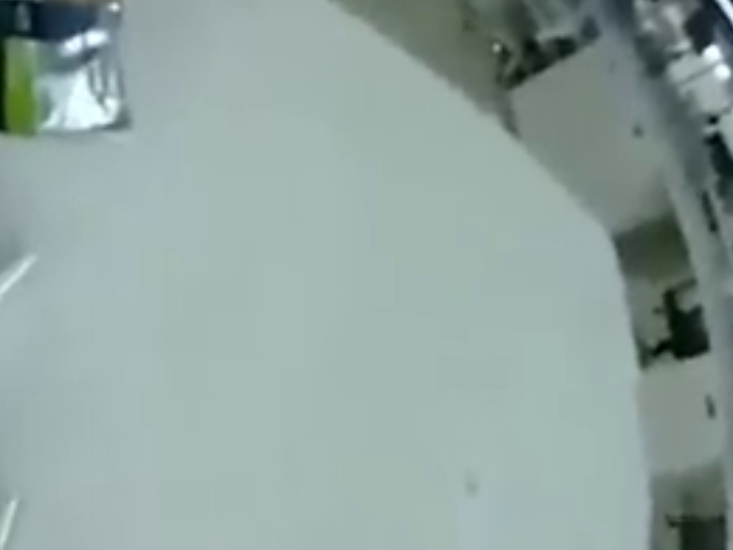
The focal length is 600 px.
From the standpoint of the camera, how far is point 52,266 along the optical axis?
270 millimetres

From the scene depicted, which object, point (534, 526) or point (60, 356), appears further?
point (534, 526)

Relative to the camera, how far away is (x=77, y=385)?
0.258 m

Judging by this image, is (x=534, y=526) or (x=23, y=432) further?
(x=534, y=526)

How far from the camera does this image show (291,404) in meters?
0.355

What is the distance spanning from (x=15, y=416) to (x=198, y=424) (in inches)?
4.00

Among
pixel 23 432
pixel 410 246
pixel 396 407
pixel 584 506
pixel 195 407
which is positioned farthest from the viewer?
pixel 584 506

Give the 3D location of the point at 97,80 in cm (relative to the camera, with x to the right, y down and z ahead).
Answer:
(-15.9, -13.0, 33.5)

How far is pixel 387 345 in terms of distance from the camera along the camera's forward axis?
444 mm

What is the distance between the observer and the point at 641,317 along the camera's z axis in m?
3.102

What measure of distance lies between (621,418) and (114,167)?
0.786 m

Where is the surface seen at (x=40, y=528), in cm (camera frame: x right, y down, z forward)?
(-14.2, 11.4, 21.8)

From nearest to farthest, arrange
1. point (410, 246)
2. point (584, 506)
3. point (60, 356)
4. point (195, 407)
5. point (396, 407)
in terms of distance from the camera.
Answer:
point (60, 356), point (195, 407), point (396, 407), point (410, 246), point (584, 506)

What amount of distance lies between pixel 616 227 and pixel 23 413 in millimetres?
2983

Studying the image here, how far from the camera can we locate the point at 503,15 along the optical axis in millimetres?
3260

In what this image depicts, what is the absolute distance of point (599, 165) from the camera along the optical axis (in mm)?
2656

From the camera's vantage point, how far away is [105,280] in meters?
0.291

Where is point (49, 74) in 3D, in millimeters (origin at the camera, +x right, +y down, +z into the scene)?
(-180, -130, 310)

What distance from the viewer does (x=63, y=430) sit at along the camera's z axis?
0.244 meters

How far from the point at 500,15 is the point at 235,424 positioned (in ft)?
11.496

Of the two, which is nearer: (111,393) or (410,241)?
(111,393)

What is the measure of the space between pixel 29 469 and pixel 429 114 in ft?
1.815

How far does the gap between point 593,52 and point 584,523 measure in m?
2.721
